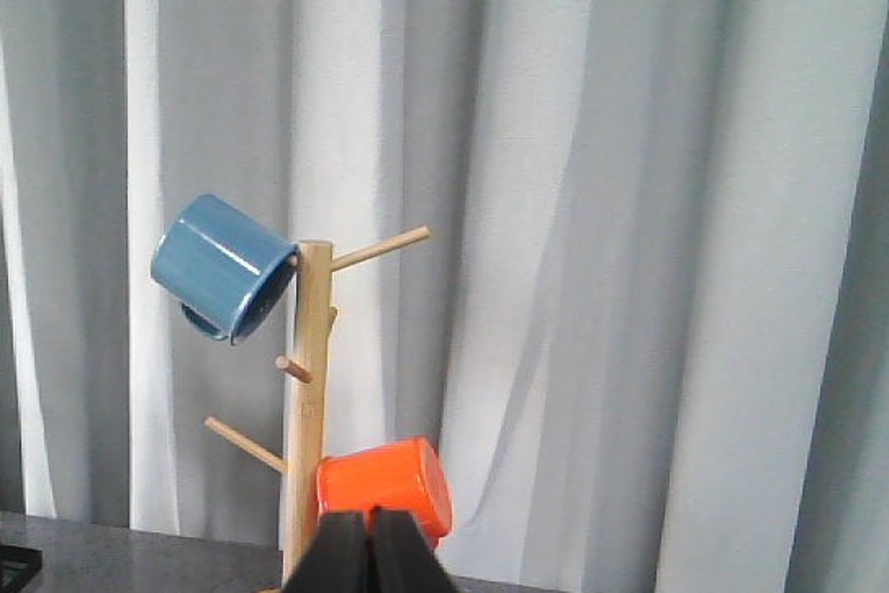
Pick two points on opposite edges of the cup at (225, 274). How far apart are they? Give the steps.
Physical size ≈ 7.8 cm
Opposite edges: (164, 237), (273, 303)
Size in the image = √((273 - 164)² + (303 - 237)²) = 127 px
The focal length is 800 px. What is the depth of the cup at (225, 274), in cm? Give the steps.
Distance from the camera = focal length × physical size / size in the image = 800 × 7.8 / 127 = 49.1 cm
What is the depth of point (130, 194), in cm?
63.8
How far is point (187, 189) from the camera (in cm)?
63.6
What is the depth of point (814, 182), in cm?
53.2
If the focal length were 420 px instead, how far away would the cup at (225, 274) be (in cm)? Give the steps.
Distance from the camera = focal length × physical size / size in the image = 420 × 7.8 / 127 = 25.8 cm
